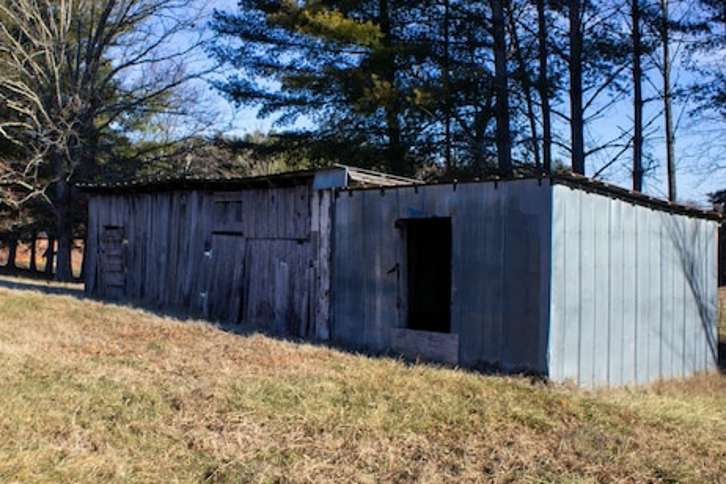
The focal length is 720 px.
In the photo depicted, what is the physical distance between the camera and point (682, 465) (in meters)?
5.56

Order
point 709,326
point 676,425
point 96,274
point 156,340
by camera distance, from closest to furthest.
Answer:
point 676,425 → point 156,340 → point 709,326 → point 96,274

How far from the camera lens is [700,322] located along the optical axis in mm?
12747

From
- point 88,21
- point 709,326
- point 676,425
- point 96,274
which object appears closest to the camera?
point 676,425

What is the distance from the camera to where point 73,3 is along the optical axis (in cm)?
2494

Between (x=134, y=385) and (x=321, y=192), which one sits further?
(x=321, y=192)

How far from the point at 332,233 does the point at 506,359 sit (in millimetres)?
3728

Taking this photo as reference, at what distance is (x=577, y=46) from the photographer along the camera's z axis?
59.7 ft

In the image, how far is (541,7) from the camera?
1919 cm

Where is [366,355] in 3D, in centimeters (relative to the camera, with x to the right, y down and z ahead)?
(5, 158, 1021)

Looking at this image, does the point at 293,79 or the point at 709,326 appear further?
the point at 293,79

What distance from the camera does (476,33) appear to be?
19.8 meters

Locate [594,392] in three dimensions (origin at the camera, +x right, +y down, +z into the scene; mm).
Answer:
(2733, 1770, 8920)

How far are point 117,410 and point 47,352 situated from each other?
306 centimetres

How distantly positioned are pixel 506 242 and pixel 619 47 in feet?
34.5

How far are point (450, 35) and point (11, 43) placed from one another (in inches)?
567

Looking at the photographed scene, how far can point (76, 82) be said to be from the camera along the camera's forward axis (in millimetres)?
24841

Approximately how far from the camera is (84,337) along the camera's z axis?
10214mm

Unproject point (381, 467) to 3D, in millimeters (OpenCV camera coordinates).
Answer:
(120, 1567, 5150)

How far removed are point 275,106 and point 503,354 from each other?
42.6 ft

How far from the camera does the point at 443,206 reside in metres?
10.1

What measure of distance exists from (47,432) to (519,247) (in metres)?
5.94

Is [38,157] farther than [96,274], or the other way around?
[38,157]
